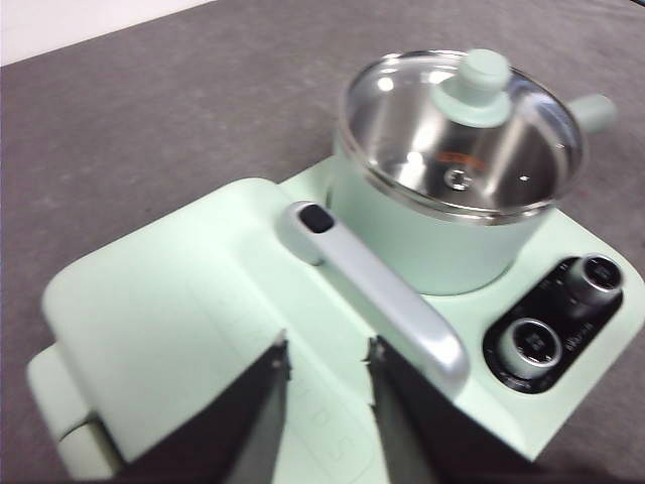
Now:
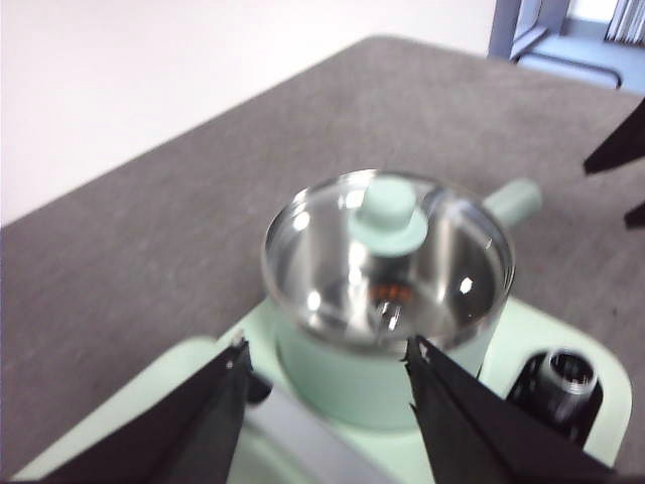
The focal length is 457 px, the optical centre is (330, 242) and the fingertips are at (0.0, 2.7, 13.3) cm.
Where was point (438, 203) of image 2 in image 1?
[519, 95]
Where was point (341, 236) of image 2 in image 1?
[414, 108]
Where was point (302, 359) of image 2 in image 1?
[359, 211]
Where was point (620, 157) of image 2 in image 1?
out of view
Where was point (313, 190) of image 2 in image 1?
[403, 55]
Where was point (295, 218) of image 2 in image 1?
[381, 76]
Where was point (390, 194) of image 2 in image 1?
[486, 65]
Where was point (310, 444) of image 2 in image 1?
[368, 273]
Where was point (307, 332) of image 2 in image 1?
[375, 180]
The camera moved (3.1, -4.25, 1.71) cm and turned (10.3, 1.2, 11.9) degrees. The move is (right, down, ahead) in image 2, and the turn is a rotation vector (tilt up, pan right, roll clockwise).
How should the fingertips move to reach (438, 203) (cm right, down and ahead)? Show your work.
Same point in image 1: (519, 95)
Lens distortion: small
With the camera's turn undone = (519, 95) rotated by (-10.3, -1.2, -11.9) degrees = (475, 149)
Disparity in y = 149 − 203 = -54 px
Pixels from centre = 149 − 242 = -93 px
Depth = (focal length × move down − pixels from centre × move ahead) ÷ disparity = (457 × (-4.25) − (-93) × 1.71) ÷ (-54) = (-1942.25 − (-159.03)) ÷ (-54) = -1783.22 ÷ (-54) = 33.0 cm
Right of the camera = (x − centre x) × depth ÷ focal length = (438 − 330) × 33.0 ÷ 457 = 7.8 cm
Down from the camera = (y − centre y) × depth ÷ focal length = (203 − 242) × 33.0 ÷ 457 = -2.8 cm
Offset = (right, down, depth) − fingertips = (7.8, -2.8, 33.0) − (0.0, 2.7, 13.3) = (7.8, -5.5, 19.7) cm
Between the fingers? no
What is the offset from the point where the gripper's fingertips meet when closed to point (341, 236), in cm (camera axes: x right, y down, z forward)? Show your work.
Same point in image 1: (414, 108)
Lens distortion: small
With the camera's turn undone = (414, 108) rotated by (-10.3, -1.2, -11.9) degrees = (381, 181)
Disparity in y = 181 − 236 = -55 px
Pixels from centre = 181 − 242 = -61 px
Depth = (focal length × move down − pixels from centre × move ahead) ÷ disparity = (457 × (-4.25) − (-61) × 1.71) ÷ (-55) = (-1942.25 − (-104.31)) ÷ (-55) = -1837.94 ÷ (-55) = 33.4 cm
Right of the camera = (x − centre x) × depth ÷ focal length = (341 − 330) × 33.4 ÷ 457 = 0.8 cm
Down from the camera = (y − centre y) × depth ÷ focal length = (236 − 242) × 33.4 ÷ 457 = -0.4 cm
Offset = (right, down, depth) − fingertips = (0.8, -0.4, 33.4) − (0.0, 2.7, 13.3) = (0.8, -3.1, 20.1) cm
Between the fingers? no
